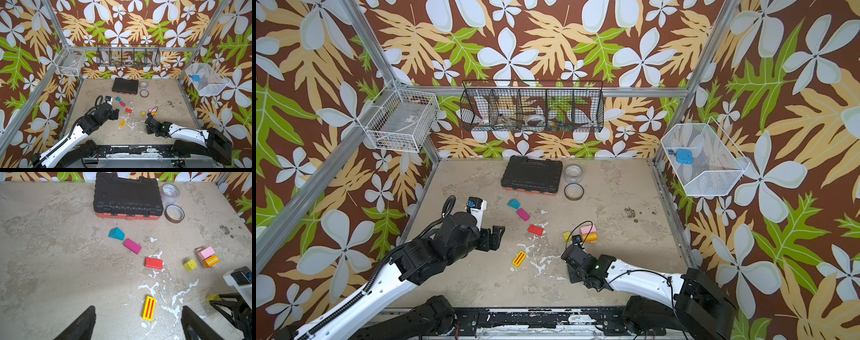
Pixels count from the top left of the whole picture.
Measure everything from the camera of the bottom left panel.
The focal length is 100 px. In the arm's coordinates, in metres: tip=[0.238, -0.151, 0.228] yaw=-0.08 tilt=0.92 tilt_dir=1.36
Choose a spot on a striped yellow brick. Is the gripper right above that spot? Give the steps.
Striped yellow brick: pixel (149, 308)
Where the gripper would land: (125, 308)
Gap right in the image ≈ 0.067 m
Gap up in the image ≈ 0.000 m
Image right, in the arm's axes = (cos(yaw), sin(yaw)) = (cos(-0.08), sin(-0.08)) = (0.997, -0.080)
Image up, in the arm's axes = (-sin(yaw), cos(yaw)) = (0.080, 0.997)
Move = gap right × image right + gap up × image up = 0.067 × (0.997, -0.080) + 0.000 × (0.080, 0.997) = (0.067, -0.005) m
New position = tip + move = (0.238, -0.151) + (0.067, -0.005) = (0.305, -0.156) m
Distance to move = √(0.067² + (-0.005)²) = 0.067 m
Lined up (within 0.02 m)? 0.067 ≥ 0.02, so no
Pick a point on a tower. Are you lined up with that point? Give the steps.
Tower: pixel (206, 252)
Where the gripper would land: (125, 308)
Gap right in the image ≈ 0.296 m
Gap up in the image ≈ 0.175 m
Image right, in the arm's axes = (cos(yaw), sin(yaw)) = (cos(-0.08), sin(-0.08)) = (0.997, -0.080)
Image up, in the arm's axes = (-sin(yaw), cos(yaw)) = (0.080, 0.997)
Move = gap right × image right + gap up × image up = 0.296 × (0.997, -0.080) + 0.175 × (0.080, 0.997) = (0.309, 0.151) m
New position = tip + move = (0.238, -0.151) + (0.309, 0.151) = (0.547, 0.000) m
Distance to move = √(0.309² + 0.151²) = 0.344 m
Lined up (within 0.02 m)? 0.344 ≥ 0.02, so no
